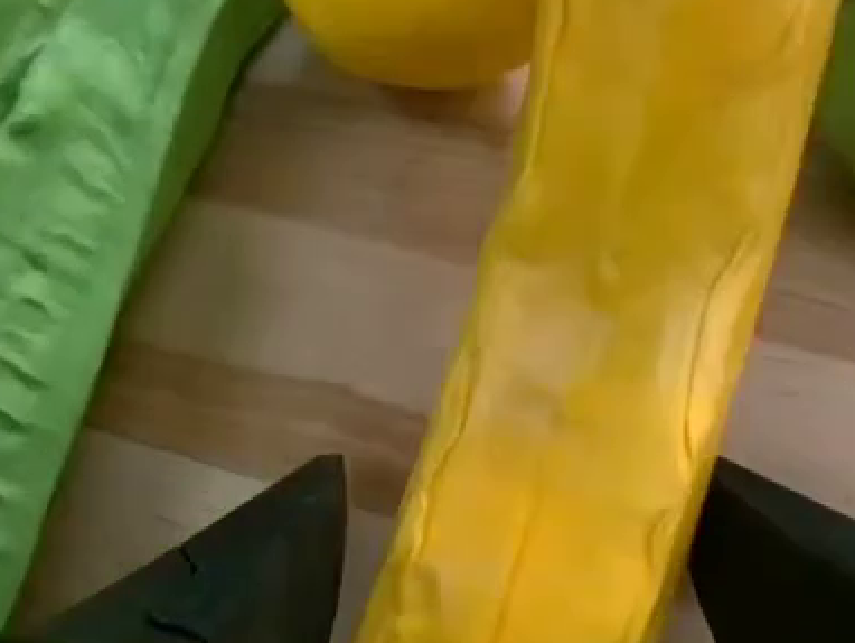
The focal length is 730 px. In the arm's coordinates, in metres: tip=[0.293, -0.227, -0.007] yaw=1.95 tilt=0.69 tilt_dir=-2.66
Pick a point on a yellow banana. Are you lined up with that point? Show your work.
Yellow banana: at (623, 337)
Where the gripper would land if lowered vertically: (525, 479)
Gap right in the image ≈ 0.011 m
Gap up in the image ≈ 0.011 m
Image right, in the arm's axes = (cos(yaw), sin(yaw)) = (cos(1.95), sin(1.95)) = (-0.370, 0.929)
Image up, in the arm's axes = (-sin(yaw), cos(yaw)) = (-0.929, -0.370)
Move = gap right · image right + gap up · image up = 0.011 · (-0.370, 0.929) + 0.011 · (-0.929, -0.370) = (-0.014, 0.006) m
New position = tip + move = (0.293, -0.227) + (-0.014, 0.006) = (0.279, -0.221) m
Length of the move = √((-0.014)² + 0.006²) = 0.015 m
Lined up (within 0.02 m)? 0.015 < 0.02, so yes
